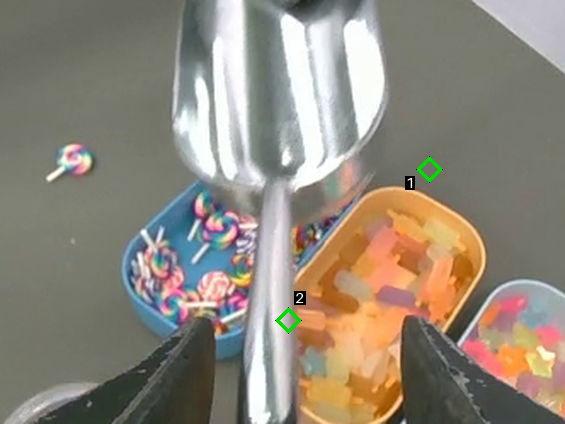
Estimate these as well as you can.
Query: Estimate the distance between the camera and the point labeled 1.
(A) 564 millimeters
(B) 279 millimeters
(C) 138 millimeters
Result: (A) 564 millimeters
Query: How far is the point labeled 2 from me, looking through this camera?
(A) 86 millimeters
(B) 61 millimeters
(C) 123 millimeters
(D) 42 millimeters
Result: (C) 123 millimeters
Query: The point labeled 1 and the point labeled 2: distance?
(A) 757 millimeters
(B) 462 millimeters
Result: (B) 462 millimeters
